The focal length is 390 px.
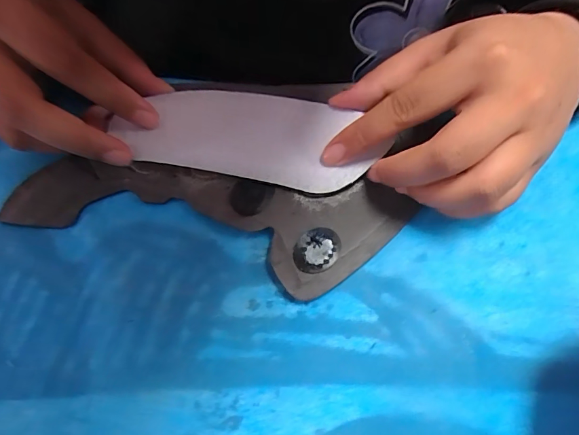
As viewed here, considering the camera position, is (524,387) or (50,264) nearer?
(524,387)

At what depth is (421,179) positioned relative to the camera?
165mm

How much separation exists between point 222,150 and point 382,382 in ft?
0.43

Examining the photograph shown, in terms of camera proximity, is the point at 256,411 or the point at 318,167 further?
the point at 318,167

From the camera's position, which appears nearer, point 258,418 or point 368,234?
point 258,418

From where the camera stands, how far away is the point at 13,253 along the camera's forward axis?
188 mm

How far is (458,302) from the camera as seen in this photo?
17.3 cm

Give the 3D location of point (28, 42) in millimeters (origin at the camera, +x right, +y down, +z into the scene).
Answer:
(-112, -75, 168)

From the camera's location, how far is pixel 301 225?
184 millimetres

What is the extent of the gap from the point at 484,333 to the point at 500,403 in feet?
0.09

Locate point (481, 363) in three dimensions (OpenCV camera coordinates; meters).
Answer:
(0.082, 0.062, 0.162)

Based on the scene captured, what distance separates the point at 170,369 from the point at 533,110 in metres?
0.18

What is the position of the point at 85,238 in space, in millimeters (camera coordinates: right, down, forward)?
(-100, 10, 190)

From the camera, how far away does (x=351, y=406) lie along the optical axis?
15.8cm

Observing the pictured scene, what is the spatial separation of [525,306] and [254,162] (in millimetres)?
145

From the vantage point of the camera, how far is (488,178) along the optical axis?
0.518 ft

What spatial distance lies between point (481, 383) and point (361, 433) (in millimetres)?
54

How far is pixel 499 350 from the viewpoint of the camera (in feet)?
0.54

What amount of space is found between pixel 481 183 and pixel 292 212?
0.09 meters

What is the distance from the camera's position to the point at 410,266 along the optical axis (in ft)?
0.60

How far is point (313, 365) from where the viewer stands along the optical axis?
6.52 inches
